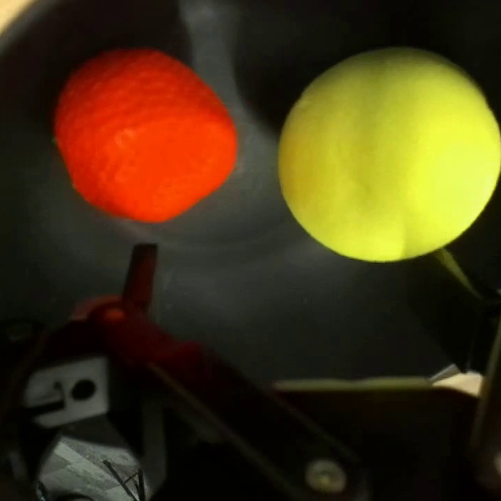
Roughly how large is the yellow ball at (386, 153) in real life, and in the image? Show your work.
Physical size ≈ 5.4 cm
Opposite edges: (339, 63), (437, 248)
Size in pixels = √((437 - 339)² + (248 - 63)²) = 209 px
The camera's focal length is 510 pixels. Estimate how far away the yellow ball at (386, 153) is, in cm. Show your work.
Distance from the camera = focal length · physical size / size in pixels = 510 · 5.4 / 209 = 13.2 cm
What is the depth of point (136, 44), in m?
0.138
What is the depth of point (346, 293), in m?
0.202
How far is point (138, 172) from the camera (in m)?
0.117
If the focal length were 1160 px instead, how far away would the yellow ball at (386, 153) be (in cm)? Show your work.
Distance from the camera = focal length · physical size / size in pixels = 1160 · 5.4 / 209 = 30.0 cm
